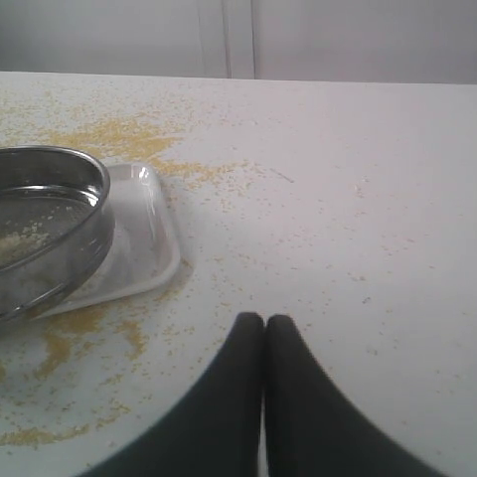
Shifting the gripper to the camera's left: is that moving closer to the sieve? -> Yes.
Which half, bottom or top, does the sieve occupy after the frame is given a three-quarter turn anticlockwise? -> Top.
